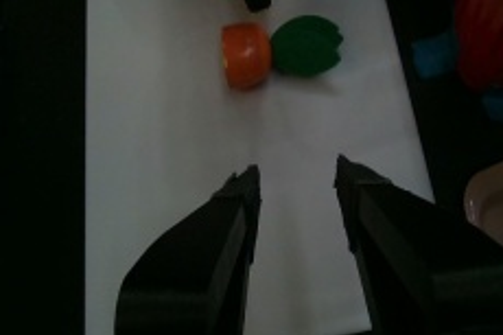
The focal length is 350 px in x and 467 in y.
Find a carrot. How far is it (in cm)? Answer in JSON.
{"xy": [248, 53], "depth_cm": 26.3}
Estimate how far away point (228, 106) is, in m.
0.29
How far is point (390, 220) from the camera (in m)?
0.09
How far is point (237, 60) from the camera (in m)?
0.26
